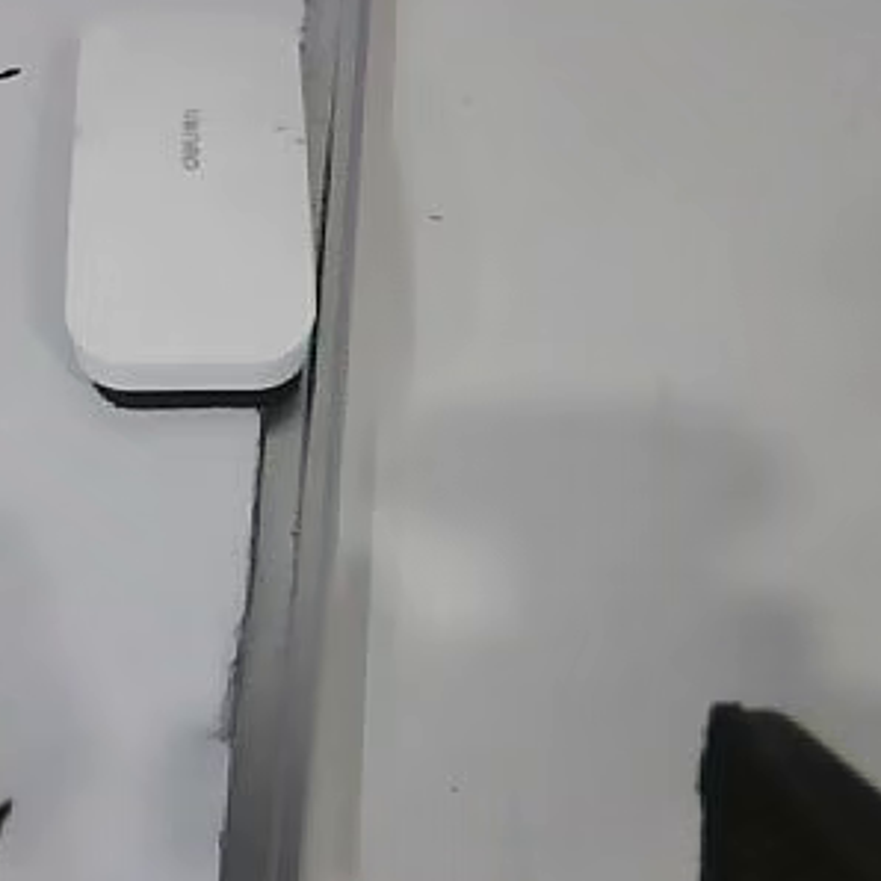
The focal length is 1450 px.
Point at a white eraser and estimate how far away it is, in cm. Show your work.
Position in the image: (187, 220)
Endpoints: (72, 203), (308, 203)
Span in pixels = 308 - 72 = 236 px
Real span ~ 6.0 cm
Distance = focal length * real span / span in pixels = 1450 * 6.0 / 236 = 36.9 cm
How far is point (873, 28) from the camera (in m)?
0.483
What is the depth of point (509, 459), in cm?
37.6
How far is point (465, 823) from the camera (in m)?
0.321
